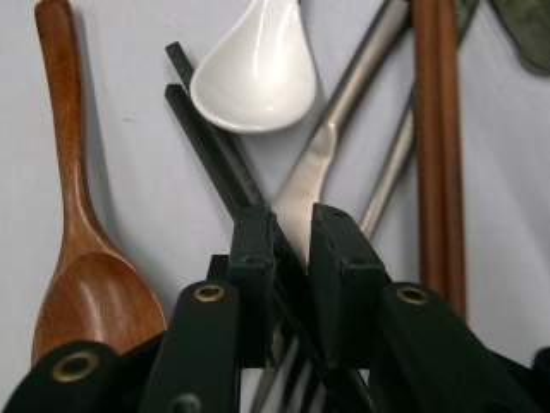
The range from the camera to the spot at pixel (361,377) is 0.090 metres.
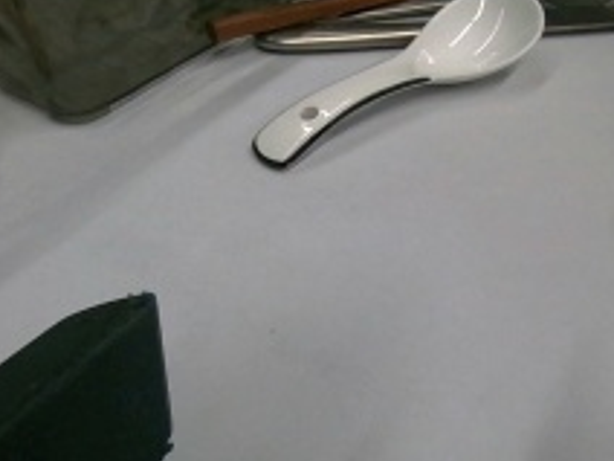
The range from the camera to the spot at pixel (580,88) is 0.248 metres.
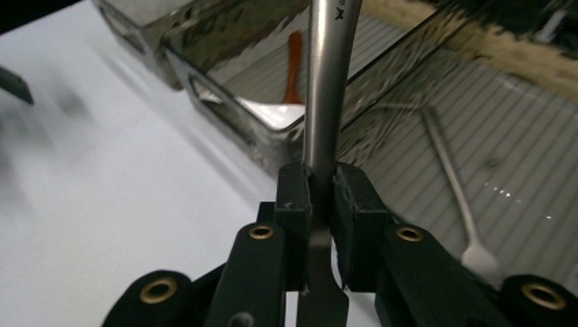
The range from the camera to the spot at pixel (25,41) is 0.414 metres.
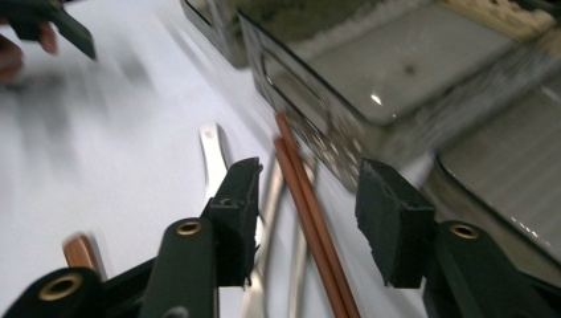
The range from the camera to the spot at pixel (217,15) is 0.255 metres.
